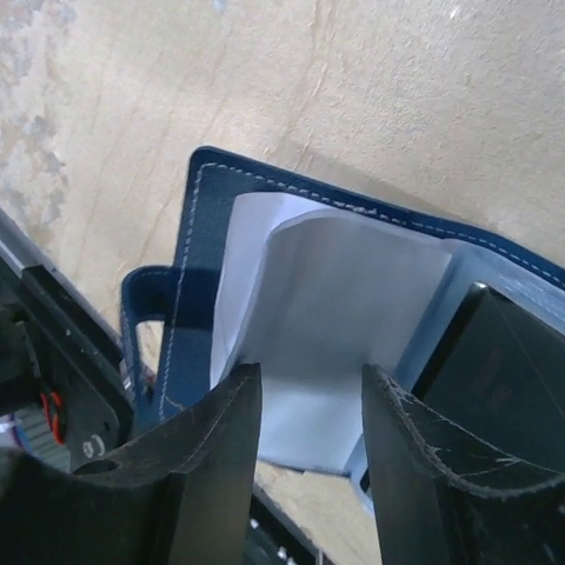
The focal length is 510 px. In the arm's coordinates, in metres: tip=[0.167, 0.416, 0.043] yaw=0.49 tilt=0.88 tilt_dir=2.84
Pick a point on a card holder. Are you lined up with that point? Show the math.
Card holder: at (168, 293)
Where the gripper would land if lowered straight down: (312, 378)
Offset right in the picture ≈ -0.037 m
Offset up in the picture ≈ 0.023 m
Picture right, in the arm's axes = (cos(yaw), sin(yaw)) = (cos(0.49), sin(0.49)) = (0.882, 0.471)
Picture up, in the arm's axes = (-sin(yaw), cos(yaw)) = (-0.471, 0.882)
Move = offset right × picture right + offset up × picture up = -0.037 × (0.882, 0.471) + 0.023 × (-0.471, 0.882) = (-0.043, 0.003) m
Target = tip + move = (0.167, 0.416) + (-0.043, 0.003) = (0.124, 0.419) m
Length of the move = √((-0.043)² + 0.003²) = 0.043 m
Lined up (within 0.02 m)? 0.043 ≥ 0.02, so no
